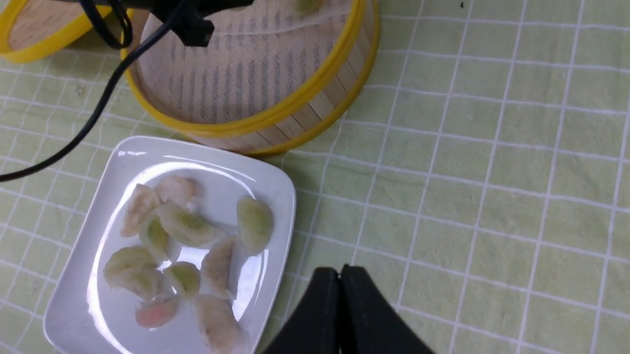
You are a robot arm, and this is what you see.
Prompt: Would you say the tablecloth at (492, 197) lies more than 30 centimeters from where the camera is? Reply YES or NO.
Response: YES.

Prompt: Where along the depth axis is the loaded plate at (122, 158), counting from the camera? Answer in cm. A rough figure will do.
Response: 49 centimeters.

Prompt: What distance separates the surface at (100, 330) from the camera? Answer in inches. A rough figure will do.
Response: 18 inches.

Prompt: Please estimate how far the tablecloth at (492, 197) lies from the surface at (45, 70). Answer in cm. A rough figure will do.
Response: 59 centimeters.

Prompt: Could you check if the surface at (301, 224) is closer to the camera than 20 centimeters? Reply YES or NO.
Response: NO.

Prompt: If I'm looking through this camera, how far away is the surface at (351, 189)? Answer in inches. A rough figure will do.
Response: 16 inches.

